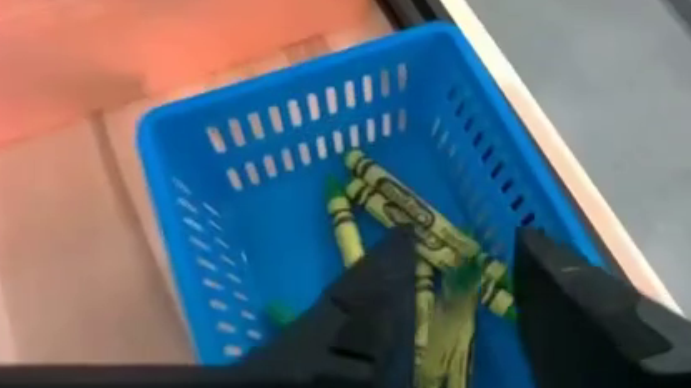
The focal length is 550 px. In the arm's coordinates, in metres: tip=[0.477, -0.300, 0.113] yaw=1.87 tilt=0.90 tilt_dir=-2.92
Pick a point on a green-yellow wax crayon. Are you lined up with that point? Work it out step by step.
Green-yellow wax crayon: at (437, 333)
Going straight down, the gripper lands at: (430, 350)
Offset right in the image ≈ 0.002 m
Offset up in the image ≈ 0.007 m
Image right, in the arm's axes = (cos(yaw), sin(yaw)) = (cos(1.87), sin(1.87)) = (-0.295, 0.956)
Image up, in the arm's axes = (-sin(yaw), cos(yaw)) = (-0.956, -0.295)
Move = offset right × image right + offset up × image up = 0.002 × (-0.295, 0.956) + 0.007 × (-0.956, -0.295) = (-0.007, 0.000) m
New position = tip + move = (0.477, -0.300) + (-0.007, 0.000) = (0.470, -0.300) m
Length of the move = √((-0.007)² + 0.000²) = 0.007 m
Lined up (within 0.02 m)? 0.007 < 0.02, so yes
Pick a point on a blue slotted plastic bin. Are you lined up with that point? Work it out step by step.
Blue slotted plastic bin: at (212, 184)
Going straight down, the gripper lands at: (430, 350)
Offset right in the image ≈ -0.081 m
Offset up in the image ≈ 0.055 m
Image right, in the arm's axes = (cos(yaw), sin(yaw)) = (cos(1.87), sin(1.87)) = (-0.295, 0.956)
Image up, in the arm's axes = (-sin(yaw), cos(yaw)) = (-0.956, -0.295)
Move = offset right × image right + offset up × image up = -0.081 × (-0.295, 0.956) + 0.055 × (-0.956, -0.295) = (-0.029, -0.094) m
New position = tip + move = (0.477, -0.300) + (-0.029, -0.094) = (0.448, -0.394) m
Length of the move = √((-0.029)² + (-0.094)²) = 0.098 m
Lined up (within 0.02 m)? 0.098 ≥ 0.02, so no
